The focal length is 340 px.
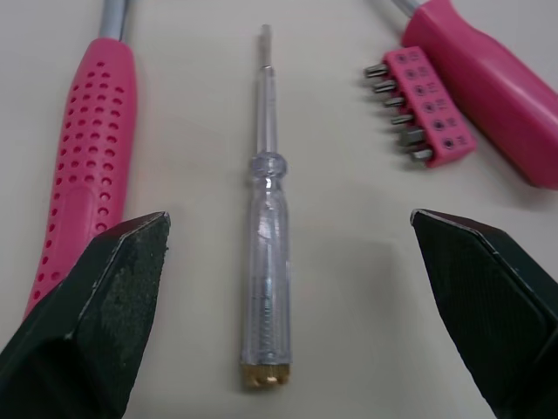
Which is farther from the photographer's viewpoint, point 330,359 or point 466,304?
point 330,359

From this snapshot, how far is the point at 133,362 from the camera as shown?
0.232 ft

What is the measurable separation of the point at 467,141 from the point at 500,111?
0.02 m

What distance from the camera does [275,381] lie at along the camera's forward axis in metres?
0.09

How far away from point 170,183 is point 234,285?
0.04 meters

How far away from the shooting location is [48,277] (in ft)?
0.30

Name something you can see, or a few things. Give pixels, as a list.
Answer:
- clear screwdriver (266, 263)

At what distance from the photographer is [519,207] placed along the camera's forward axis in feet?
0.37

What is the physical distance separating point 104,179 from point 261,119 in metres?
0.06

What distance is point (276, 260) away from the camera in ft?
0.34

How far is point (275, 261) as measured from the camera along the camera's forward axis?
0.341ft

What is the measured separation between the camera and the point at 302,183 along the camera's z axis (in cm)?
11.4

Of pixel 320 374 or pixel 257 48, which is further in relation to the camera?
pixel 257 48

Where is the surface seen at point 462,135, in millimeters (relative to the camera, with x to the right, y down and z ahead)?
(64, -25, 117)

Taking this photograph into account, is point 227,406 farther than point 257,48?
No

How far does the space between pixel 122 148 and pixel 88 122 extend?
0.52 inches

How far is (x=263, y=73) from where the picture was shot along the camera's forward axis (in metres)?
0.13

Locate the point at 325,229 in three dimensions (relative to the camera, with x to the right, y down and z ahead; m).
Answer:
(0.015, 0.006, 0.109)
